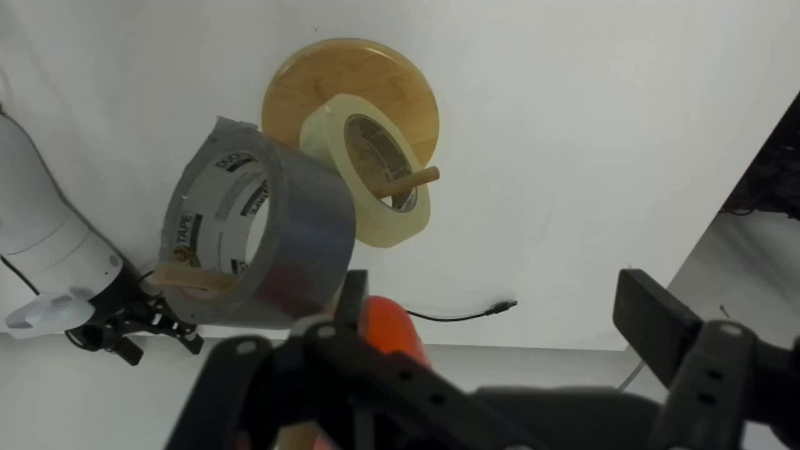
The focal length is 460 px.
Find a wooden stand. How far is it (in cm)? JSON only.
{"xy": [344, 63], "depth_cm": 37.8}
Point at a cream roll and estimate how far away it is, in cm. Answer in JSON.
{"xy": [387, 230], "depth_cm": 30.7}
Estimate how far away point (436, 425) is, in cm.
7.8
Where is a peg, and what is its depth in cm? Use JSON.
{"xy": [194, 277], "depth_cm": 23.1}
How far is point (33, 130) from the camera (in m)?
0.435
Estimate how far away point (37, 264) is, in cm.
45.8
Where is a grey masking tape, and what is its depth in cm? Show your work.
Pixel: (316, 231)
Endpoints: (213, 325), (299, 153)
Apparent size = √((299 − 213)² + (325 − 153)²) = 192 px
Actual size ≈ 9.2 cm
Distance from the camera = focal length × actual size ÷ apparent size = 460 × 9.2 ÷ 192 = 22.0 cm
